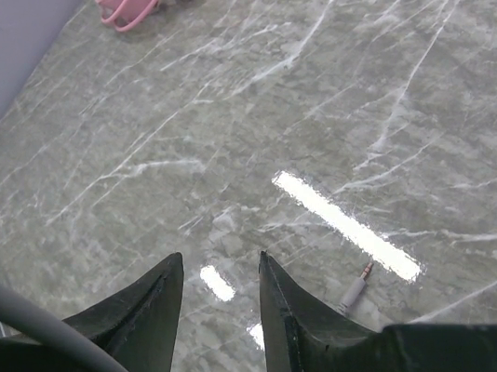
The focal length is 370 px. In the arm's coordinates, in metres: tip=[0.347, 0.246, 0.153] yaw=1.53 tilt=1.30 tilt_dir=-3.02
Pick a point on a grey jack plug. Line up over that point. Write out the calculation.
Grey jack plug: at (358, 285)
Spot straight below the gripper: (327, 306)
Error right in the image ≈ 0.023 m
Error up in the image ≈ 0.013 m
Image right, in the arm's axes = (cos(yaw), sin(yaw)) = (cos(1.53), sin(1.53)) = (0.041, 0.999)
Image up, in the arm's axes = (-sin(yaw), cos(yaw)) = (-0.999, 0.041)
Move = error right · image right + error up · image up = 0.023 · (0.041, 0.999) + 0.013 · (-0.999, 0.041) = (-0.012, 0.024) m
Target = tip + move = (0.347, 0.246) + (-0.012, 0.024) = (0.335, 0.270) m
Distance to move = √((-0.012)² + 0.024²) = 0.027 m
Already lined up (within 0.02 m)? 0.027 ≥ 0.02, so no
